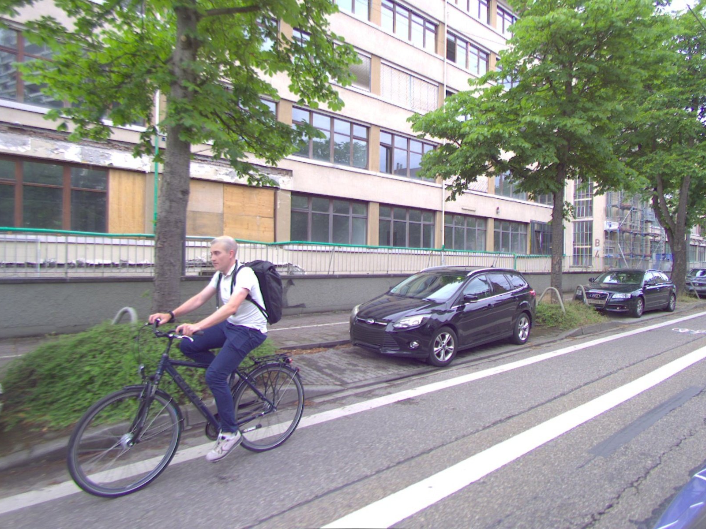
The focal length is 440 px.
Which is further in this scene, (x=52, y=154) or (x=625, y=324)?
(x=52, y=154)

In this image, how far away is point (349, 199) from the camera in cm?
2371

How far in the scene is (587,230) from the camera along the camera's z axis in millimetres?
38020

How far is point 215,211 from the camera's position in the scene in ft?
62.5

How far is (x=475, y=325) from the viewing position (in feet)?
24.2

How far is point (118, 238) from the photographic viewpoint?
53.6 ft

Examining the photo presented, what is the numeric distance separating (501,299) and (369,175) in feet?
56.8

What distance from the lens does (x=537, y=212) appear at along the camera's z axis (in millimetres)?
36135

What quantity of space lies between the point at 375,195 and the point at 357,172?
1705mm

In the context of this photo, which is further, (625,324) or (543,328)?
(625,324)

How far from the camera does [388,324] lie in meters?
6.71

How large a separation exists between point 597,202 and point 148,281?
3563cm

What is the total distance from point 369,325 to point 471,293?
2.51 metres

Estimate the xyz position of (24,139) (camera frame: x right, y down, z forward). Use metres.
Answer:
(-10.99, -4.05, 14.72)

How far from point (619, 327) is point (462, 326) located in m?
6.18

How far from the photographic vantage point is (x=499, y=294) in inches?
315

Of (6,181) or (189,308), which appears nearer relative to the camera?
(189,308)

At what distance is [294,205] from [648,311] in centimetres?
1783

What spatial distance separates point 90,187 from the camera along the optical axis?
1611 cm

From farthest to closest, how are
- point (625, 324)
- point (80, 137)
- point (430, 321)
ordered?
point (625, 324) → point (80, 137) → point (430, 321)

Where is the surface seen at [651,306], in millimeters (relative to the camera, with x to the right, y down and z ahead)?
(9205, 1253, 13439)

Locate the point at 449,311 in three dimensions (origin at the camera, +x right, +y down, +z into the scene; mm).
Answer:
(1514, 705, 6868)

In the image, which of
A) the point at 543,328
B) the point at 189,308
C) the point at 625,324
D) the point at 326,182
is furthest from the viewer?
the point at 326,182
